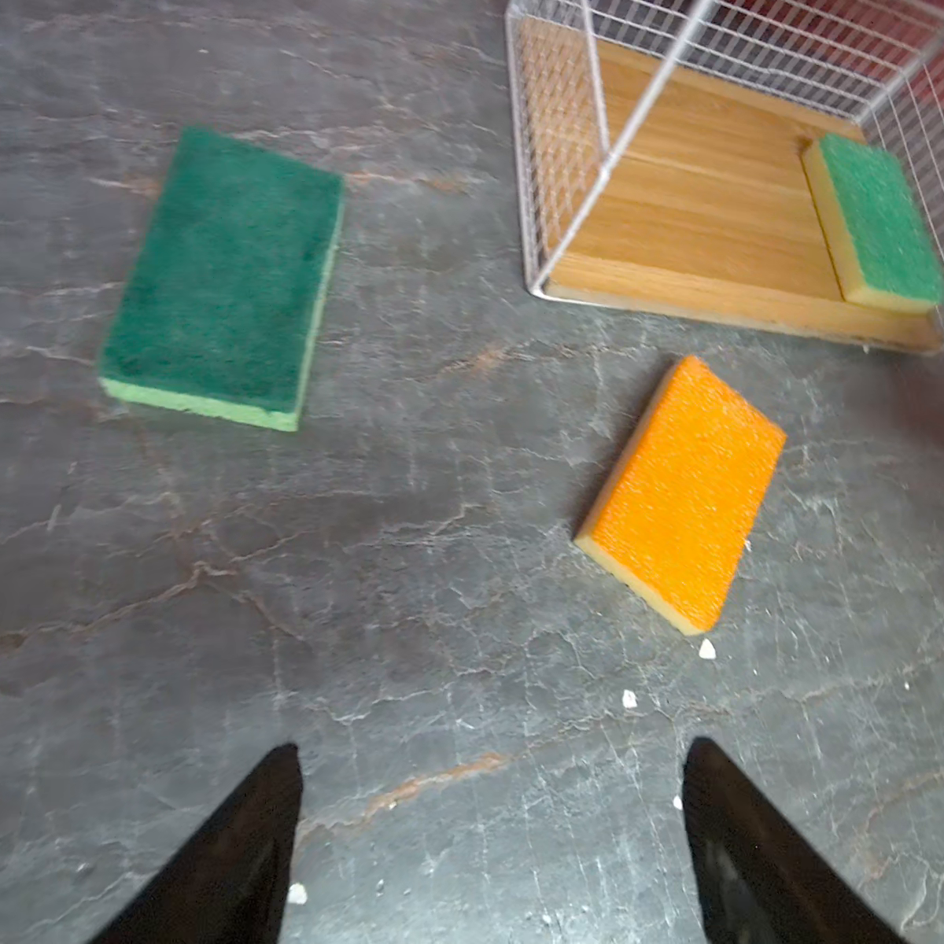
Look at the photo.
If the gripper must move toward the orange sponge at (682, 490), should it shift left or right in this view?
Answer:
right
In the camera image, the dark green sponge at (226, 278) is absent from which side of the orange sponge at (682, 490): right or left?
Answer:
right
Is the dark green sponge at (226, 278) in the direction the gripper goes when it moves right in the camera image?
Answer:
no
